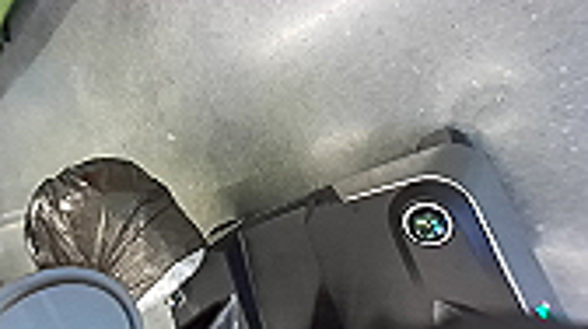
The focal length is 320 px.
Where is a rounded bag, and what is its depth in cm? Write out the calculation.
Pixel: (110, 218)
Endpoints: (58, 175), (149, 286)
Size in pixels = sqrt((149 - 58)^2 + (286 - 175)^2) = 144 px
Physical size ≈ 26.9 cm
Depth = focal length * physical size / size in pixels = 320 * 26.9 / 144 = 59.8 cm
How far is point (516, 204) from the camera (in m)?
0.557
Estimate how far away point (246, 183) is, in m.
0.871
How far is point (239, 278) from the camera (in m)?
0.587
